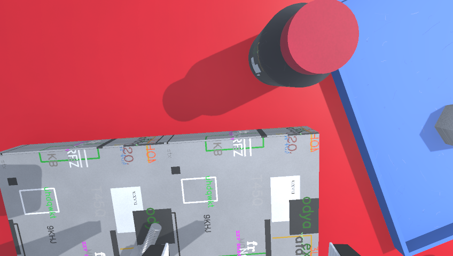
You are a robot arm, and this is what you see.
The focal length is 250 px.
shift to point the gripper at pixel (437, 79) (cm; use signs: + is left and up)	-15.7, 7.3
hand lateral shift for the bottle @ (304, 44) (cm; positive means left)	-2.3
fingertips to pixel (54, 76) (cm; use signs: + is left and up and forward)	14.1, 7.6, 10.1
tool-frame move to pixel (39, 17) (cm; positive means left and up and forward)	14.6, 11.7, 10.0
